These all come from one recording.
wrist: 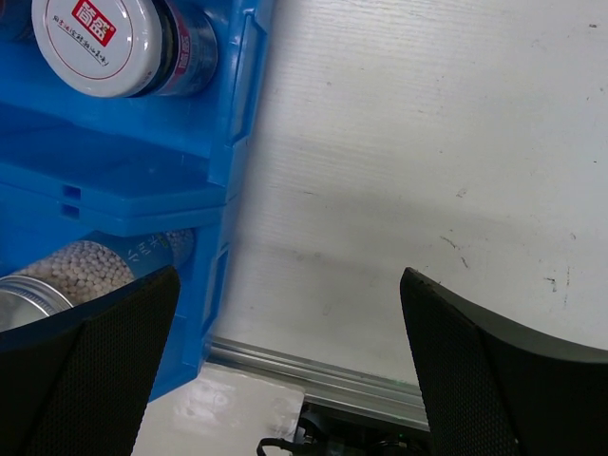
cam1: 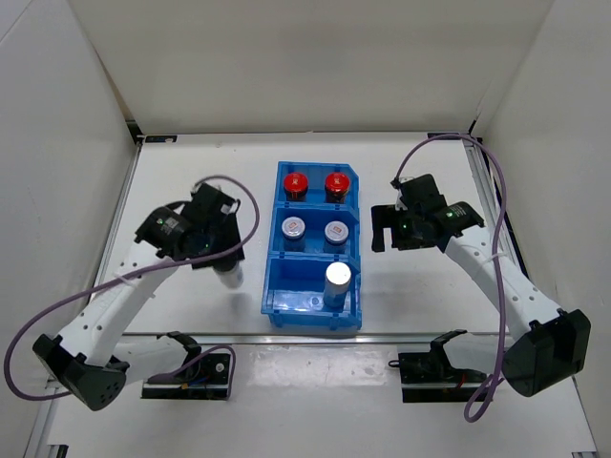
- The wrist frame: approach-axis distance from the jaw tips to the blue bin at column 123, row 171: 3.5 in
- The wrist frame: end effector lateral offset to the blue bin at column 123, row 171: Left: 4.1 in
